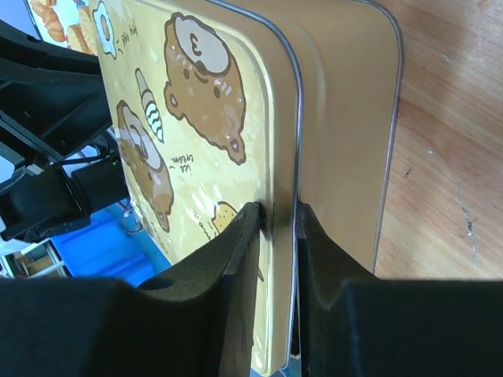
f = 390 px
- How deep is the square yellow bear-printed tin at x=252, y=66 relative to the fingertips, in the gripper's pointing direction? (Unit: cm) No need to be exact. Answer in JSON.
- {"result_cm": 2}
